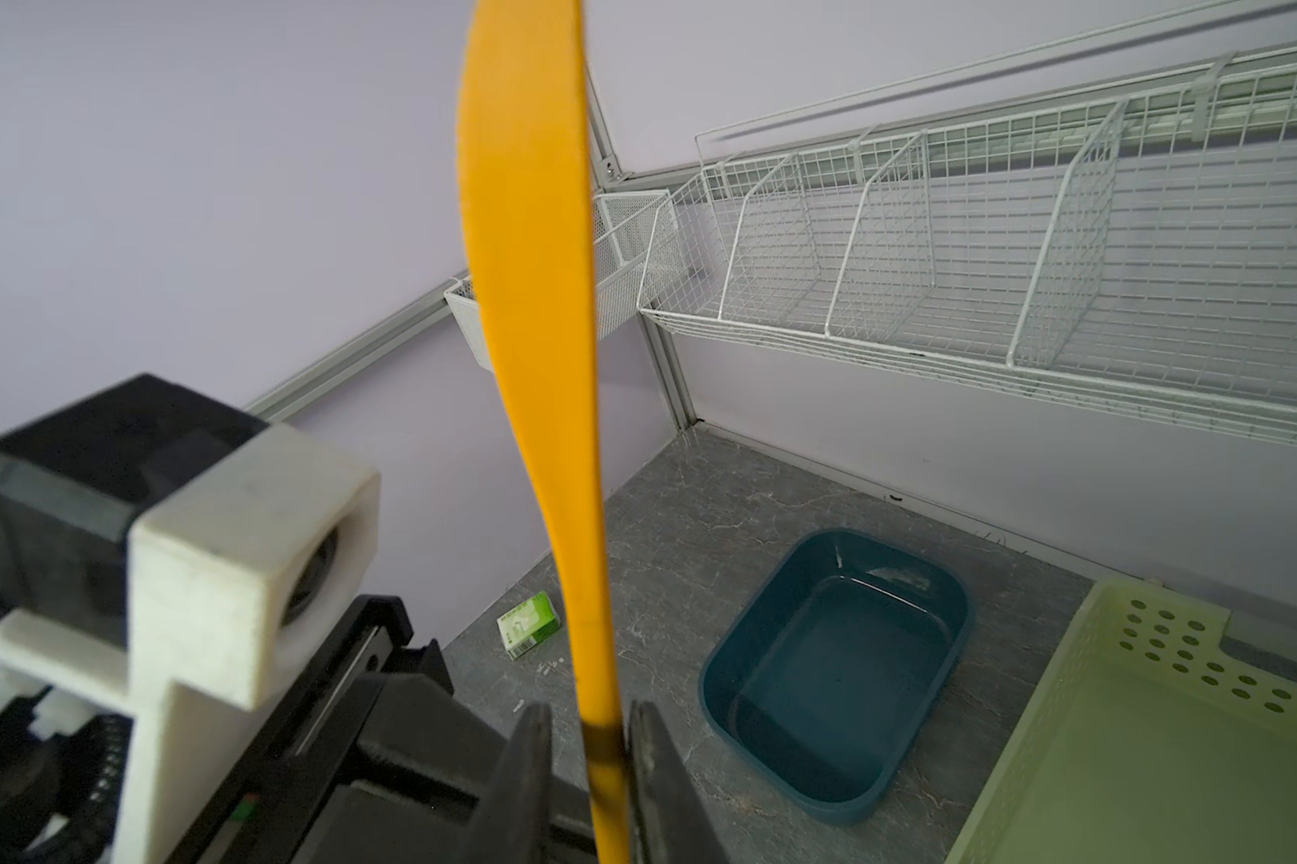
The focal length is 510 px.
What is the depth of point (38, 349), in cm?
47.0
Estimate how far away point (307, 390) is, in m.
0.581
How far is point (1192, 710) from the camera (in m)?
0.380
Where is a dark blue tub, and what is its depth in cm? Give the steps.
Position in the image: (824, 673)
Edges: (766, 774), (901, 550)
Span in pixels = sqrt((901 - 766)^2 + (774 - 550)^2) = 262 px
Physical span ≈ 23.8 cm
Distance from the camera = focal length * physical span / span in pixels = 510 * 23.8 / 262 = 46.3 cm
